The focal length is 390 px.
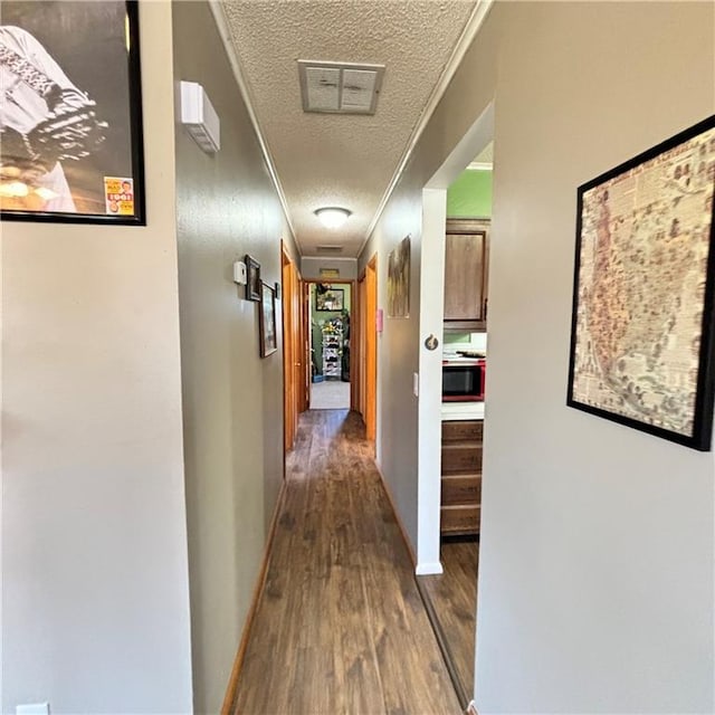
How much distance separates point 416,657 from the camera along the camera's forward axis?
1.72 m

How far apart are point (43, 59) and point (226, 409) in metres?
1.08

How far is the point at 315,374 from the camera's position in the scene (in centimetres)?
1014

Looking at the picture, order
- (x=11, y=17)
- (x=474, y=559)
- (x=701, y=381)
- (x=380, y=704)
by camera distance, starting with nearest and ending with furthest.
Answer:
(x=701, y=381), (x=11, y=17), (x=380, y=704), (x=474, y=559)

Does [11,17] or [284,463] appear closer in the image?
[11,17]

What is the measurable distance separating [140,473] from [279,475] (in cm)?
220

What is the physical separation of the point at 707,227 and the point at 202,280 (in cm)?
117

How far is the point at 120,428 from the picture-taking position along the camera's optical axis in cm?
103

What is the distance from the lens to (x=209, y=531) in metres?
1.28

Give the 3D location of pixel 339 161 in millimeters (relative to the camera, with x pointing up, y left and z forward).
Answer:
(1273, 120, 2508)

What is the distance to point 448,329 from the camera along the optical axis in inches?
102

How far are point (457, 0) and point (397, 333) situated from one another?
190cm

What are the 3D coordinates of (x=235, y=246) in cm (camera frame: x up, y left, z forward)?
(46, 50, 159)

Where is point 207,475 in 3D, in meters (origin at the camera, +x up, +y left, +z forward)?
(-0.38, 0.49, 1.25)

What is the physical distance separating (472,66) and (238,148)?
3.17 feet

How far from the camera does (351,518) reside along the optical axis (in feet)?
9.61

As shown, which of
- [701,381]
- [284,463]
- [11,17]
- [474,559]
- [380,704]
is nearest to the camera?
[701,381]

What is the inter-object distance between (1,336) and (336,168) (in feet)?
7.19

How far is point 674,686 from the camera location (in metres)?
0.62

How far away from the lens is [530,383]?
1079 millimetres

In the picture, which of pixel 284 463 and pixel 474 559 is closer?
pixel 474 559

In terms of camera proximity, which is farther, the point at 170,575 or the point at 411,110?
the point at 411,110

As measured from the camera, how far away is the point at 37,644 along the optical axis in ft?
3.43
